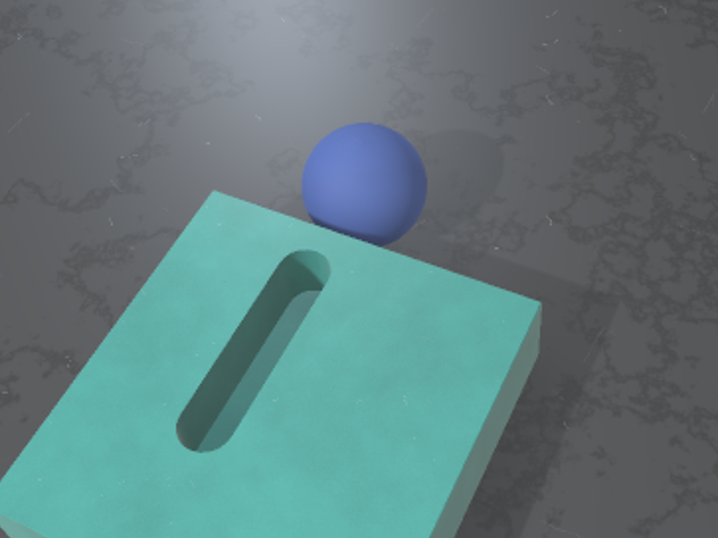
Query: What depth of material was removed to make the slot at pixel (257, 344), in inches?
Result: 1.4 in
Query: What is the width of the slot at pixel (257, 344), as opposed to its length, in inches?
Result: 1.1 in
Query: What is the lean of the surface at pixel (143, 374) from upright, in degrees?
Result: 90 deg
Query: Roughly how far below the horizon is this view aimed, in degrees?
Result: 53 deg
